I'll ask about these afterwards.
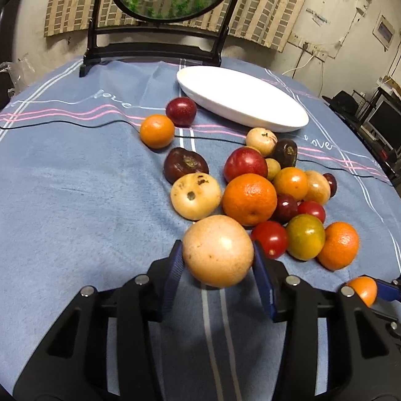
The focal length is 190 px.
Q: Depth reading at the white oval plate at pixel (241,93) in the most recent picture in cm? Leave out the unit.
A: 36.1
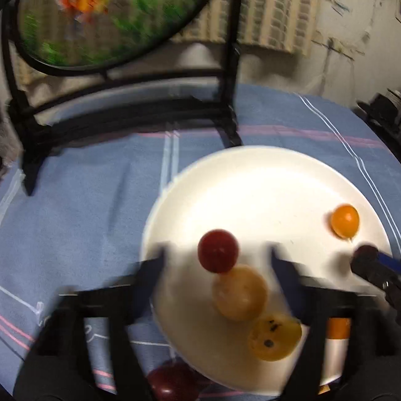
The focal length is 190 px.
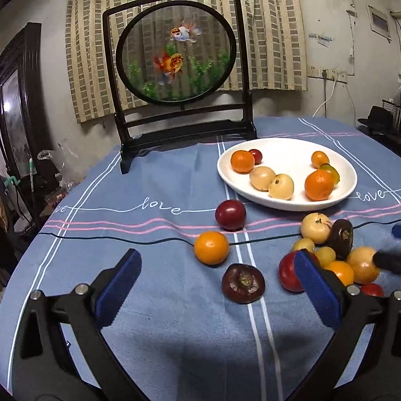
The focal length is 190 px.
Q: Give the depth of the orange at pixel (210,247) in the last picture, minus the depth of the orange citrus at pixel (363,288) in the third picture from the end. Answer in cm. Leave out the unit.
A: 8.3
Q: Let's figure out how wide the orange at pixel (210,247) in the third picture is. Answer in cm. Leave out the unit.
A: 3.8
